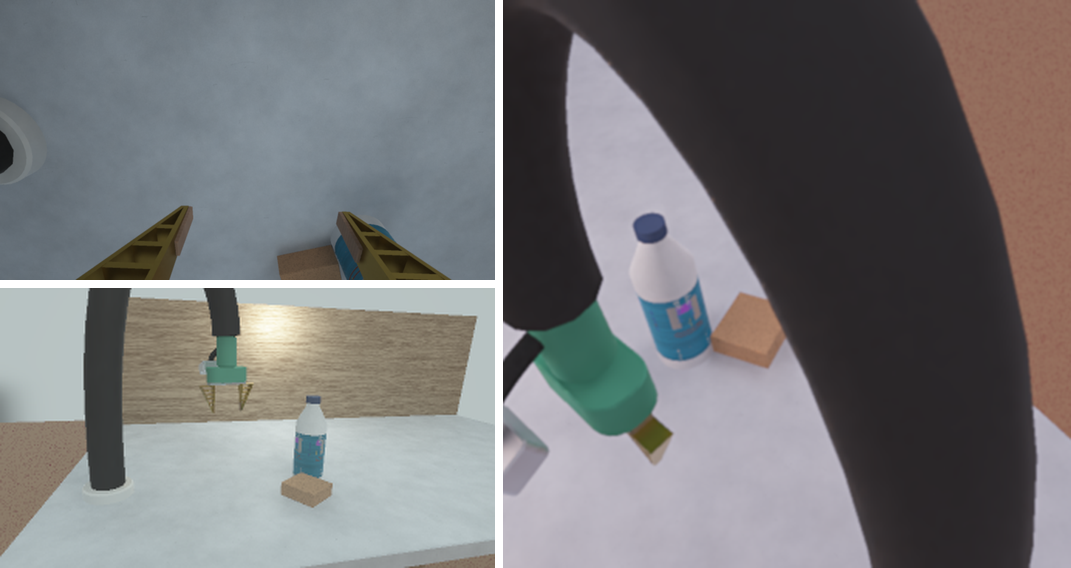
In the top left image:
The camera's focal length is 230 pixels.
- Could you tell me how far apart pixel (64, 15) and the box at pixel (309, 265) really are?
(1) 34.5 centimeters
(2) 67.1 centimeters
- 1
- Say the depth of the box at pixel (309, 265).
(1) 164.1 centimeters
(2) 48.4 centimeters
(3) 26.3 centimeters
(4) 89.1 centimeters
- 3
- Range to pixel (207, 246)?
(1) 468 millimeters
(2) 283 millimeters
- 2
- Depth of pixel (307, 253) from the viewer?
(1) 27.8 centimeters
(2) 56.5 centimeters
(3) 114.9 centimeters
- 1
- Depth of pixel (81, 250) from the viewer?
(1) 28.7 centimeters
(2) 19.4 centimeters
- 1
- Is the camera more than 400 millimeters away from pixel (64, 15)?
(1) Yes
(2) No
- 2
